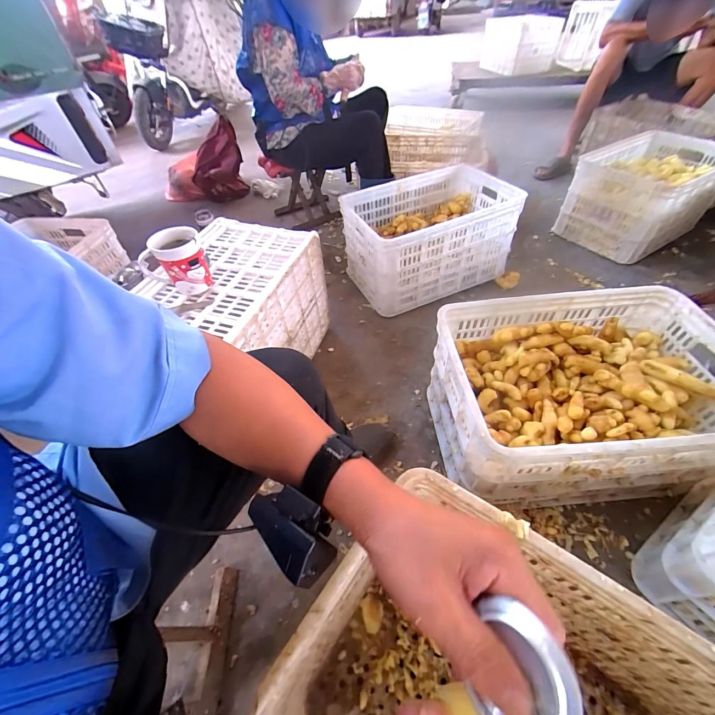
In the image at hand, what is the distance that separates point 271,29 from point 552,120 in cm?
183.7

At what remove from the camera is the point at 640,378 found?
65.8 centimetres

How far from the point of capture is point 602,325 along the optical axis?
0.783 meters

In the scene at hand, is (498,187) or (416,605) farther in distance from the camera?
(498,187)

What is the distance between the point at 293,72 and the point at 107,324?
4.074 feet

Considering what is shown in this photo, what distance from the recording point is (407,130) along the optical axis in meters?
1.569

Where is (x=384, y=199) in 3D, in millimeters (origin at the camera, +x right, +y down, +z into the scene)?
(97, -573, 1195)

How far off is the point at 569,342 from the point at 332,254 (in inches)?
38.37

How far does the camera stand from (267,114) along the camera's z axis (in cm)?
121.8

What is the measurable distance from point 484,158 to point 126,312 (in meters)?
1.622

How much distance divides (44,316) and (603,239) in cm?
160.7

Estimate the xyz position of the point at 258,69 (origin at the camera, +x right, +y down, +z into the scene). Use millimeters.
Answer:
(-331, -963, 1098)

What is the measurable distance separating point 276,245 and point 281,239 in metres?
0.028

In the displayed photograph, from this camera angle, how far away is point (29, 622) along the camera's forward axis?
7.11 inches

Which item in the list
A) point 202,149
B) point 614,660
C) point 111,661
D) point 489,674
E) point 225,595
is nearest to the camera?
point 489,674

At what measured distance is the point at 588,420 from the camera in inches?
24.42

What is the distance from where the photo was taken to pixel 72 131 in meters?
1.130

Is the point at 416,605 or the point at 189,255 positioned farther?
the point at 189,255

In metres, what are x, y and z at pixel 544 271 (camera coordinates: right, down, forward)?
(0.701, -0.324, 1.234)

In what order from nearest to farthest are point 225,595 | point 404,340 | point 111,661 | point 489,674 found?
point 489,674, point 111,661, point 225,595, point 404,340

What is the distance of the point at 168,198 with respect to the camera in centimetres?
185.1

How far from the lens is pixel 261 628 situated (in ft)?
1.960

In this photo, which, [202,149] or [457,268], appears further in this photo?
[202,149]
